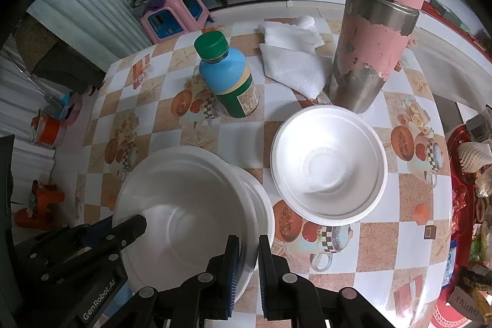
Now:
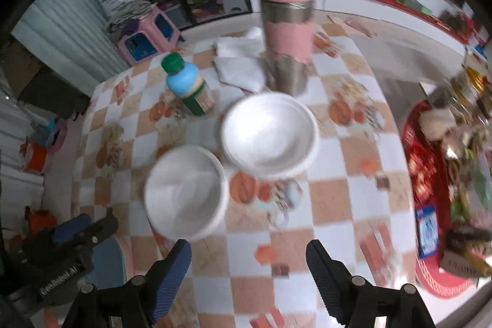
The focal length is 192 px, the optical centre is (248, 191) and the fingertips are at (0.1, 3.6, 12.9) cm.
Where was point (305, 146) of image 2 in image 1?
[368, 182]
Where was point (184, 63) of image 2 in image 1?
[228, 48]
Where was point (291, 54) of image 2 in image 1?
[375, 66]
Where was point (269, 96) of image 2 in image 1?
[333, 110]
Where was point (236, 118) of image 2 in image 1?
[292, 131]
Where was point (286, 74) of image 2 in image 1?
[358, 86]
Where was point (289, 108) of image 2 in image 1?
[354, 130]
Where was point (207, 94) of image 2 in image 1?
[251, 92]
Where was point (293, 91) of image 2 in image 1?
[356, 107]
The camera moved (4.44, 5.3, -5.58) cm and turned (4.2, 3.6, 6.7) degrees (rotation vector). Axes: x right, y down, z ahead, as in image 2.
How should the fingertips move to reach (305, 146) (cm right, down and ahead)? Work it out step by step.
Same point in image 1: (368, 182)
Lens distortion: too large to triangulate
Estimated depth: about 25.5 cm
Right of the camera: about 8.1 cm
Down from the camera: about -6.4 cm
Offset = (right, down, depth) - fingertips = (8.1, -6.4, 25.5) - (0.1, 3.6, 12.9) = (8.0, -10.0, 12.6) cm
Would closing now pinch that exact spot? no
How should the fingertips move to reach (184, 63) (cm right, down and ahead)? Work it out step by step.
Same point in image 1: (228, 48)
Lens distortion: too large to triangulate
Estimated depth: about 20.8 cm
Right of the camera: about -8.8 cm
Down from the camera: about -17.5 cm
Offset = (right, down, depth) - fingertips = (-8.8, -17.5, 20.8) - (0.1, 3.6, 12.9) = (-8.9, -21.1, 7.9) cm
Would closing now pinch that exact spot? no
